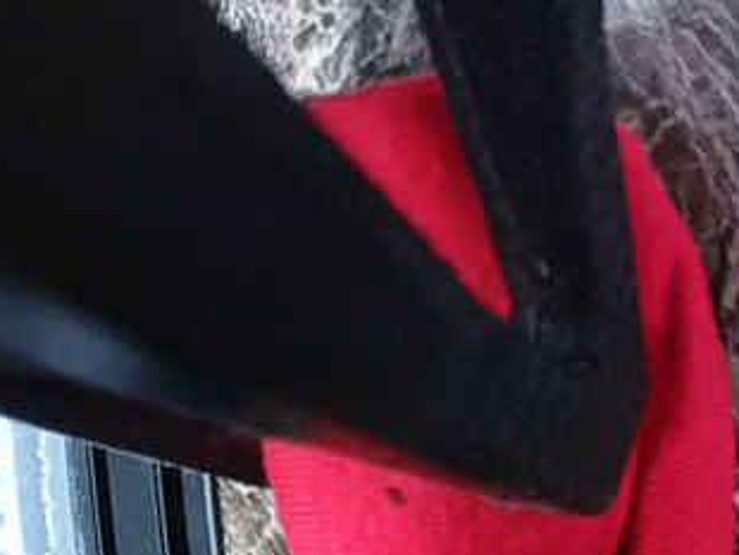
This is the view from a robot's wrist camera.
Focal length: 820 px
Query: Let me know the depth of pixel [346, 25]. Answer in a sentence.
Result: The distance between the lens and pixel [346, 25] is 110 millimetres.
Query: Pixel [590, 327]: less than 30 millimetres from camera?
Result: No.
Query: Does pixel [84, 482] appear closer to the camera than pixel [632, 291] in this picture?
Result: No.
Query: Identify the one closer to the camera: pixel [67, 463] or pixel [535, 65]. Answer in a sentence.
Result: When pixel [67, 463] and pixel [535, 65] are compared by distance to the camera, the closer is pixel [535, 65].
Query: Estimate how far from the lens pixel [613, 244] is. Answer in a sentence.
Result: Relative to the camera, pixel [613, 244] sits at a depth of 58 millimetres.
